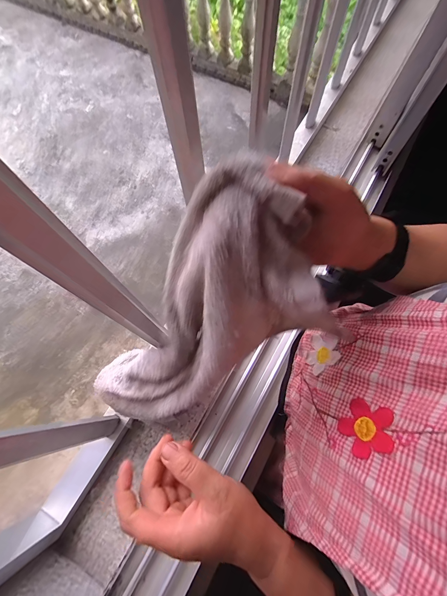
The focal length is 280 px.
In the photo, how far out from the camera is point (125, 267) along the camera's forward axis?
5.656 feet

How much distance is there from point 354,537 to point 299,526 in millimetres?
68

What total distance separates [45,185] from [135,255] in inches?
33.42

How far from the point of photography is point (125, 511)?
22.8 centimetres

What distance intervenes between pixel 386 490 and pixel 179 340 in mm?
199

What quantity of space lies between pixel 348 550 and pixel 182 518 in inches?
5.07

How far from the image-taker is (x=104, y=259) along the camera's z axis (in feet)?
5.743

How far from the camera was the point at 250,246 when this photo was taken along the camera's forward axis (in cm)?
19.0

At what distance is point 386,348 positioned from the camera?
0.235 m

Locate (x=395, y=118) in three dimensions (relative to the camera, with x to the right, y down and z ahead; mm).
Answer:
(309, -322, 494)

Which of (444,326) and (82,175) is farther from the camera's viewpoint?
(82,175)

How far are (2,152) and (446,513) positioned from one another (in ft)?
9.295

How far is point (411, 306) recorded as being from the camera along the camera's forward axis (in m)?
0.251

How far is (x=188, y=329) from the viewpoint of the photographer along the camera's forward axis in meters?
0.273

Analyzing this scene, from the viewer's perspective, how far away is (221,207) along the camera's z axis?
0.189 m

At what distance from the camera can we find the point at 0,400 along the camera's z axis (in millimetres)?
1437

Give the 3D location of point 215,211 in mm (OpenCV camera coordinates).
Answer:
(-6, -60, 193)

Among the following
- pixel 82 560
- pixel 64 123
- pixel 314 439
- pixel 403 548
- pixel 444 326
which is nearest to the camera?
pixel 403 548

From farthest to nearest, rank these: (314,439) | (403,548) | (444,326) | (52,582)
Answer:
(52,582) → (314,439) → (444,326) → (403,548)

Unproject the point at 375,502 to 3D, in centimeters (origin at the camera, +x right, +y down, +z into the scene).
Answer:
(10.6, 14.2, 19.1)

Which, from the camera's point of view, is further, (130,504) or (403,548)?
(130,504)

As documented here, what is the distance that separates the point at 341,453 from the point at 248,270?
0.562ft

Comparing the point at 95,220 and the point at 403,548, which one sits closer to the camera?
the point at 403,548
